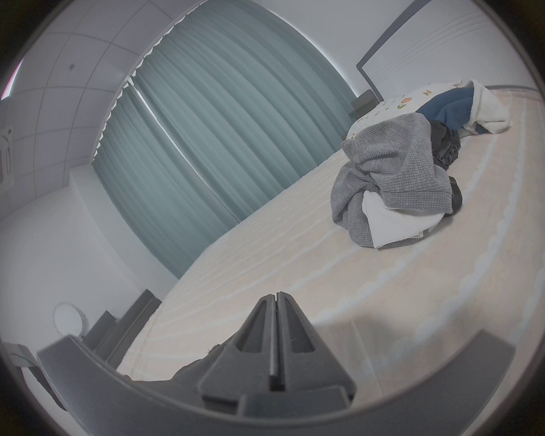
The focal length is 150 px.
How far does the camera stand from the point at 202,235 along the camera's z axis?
164.2 centimetres

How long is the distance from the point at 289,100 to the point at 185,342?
1.632 m

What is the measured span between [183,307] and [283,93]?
1.646m

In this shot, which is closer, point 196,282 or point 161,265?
point 196,282

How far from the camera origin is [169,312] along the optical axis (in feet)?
1.888

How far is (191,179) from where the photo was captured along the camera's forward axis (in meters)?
1.399

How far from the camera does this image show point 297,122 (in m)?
1.168

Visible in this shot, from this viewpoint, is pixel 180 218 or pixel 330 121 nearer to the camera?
pixel 330 121

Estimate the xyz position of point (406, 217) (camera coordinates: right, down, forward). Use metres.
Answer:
(0.160, 0.000, 0.139)

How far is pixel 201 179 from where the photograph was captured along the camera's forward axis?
140.0 cm

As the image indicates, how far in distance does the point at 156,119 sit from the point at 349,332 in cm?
208.9

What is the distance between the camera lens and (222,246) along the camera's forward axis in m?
0.960

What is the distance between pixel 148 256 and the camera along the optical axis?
1849 mm

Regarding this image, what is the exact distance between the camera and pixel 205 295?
467 millimetres

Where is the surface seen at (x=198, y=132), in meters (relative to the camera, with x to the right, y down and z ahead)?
(-0.719, -0.829, 1.225)

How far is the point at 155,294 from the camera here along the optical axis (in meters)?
1.695

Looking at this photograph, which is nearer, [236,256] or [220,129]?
[236,256]

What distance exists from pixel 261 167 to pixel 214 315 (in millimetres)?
1224

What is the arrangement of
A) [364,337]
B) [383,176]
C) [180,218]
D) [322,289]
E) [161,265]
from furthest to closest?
[161,265] > [180,218] > [322,289] > [383,176] > [364,337]

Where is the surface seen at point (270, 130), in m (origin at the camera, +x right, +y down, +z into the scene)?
(-0.020, -0.771, 1.203)

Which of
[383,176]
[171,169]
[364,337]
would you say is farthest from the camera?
[171,169]

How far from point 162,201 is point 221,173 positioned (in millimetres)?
866

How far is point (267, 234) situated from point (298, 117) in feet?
3.787
